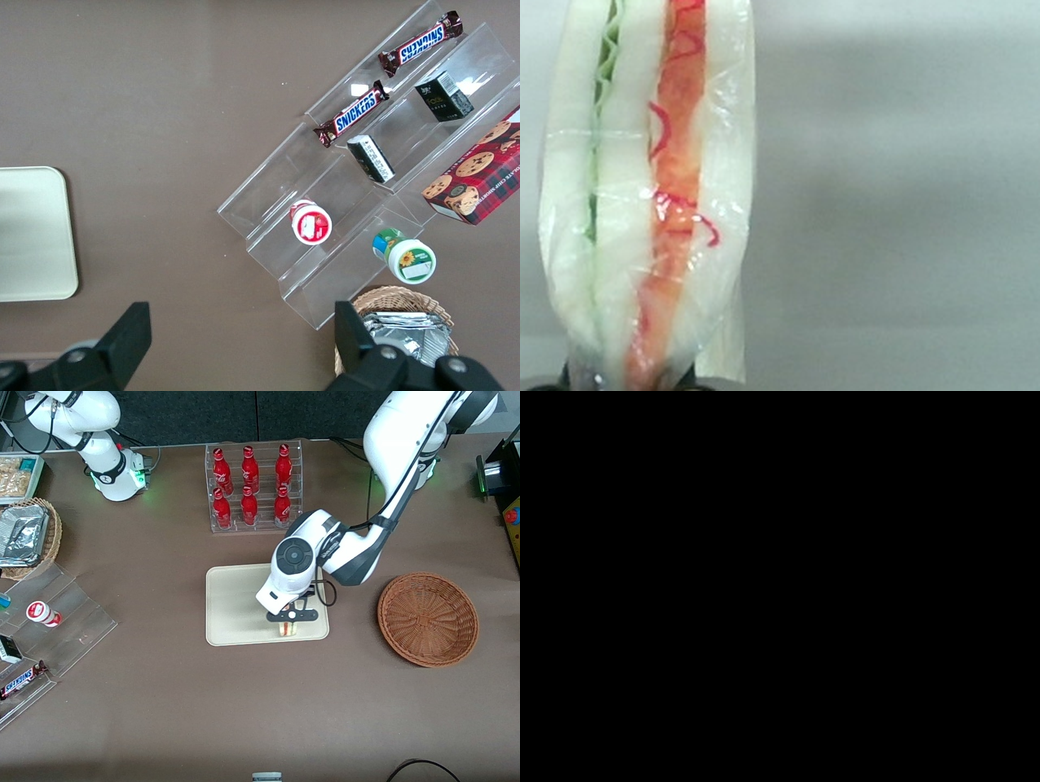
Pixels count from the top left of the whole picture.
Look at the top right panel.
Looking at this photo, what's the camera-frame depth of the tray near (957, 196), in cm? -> 28.5cm.
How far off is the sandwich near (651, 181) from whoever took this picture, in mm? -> 142mm.
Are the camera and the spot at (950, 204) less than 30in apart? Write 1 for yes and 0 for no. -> 1
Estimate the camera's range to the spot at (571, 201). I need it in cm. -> 14.0cm.
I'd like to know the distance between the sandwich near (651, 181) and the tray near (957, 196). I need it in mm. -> 174mm.
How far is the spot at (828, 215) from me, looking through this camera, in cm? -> 28.0cm.
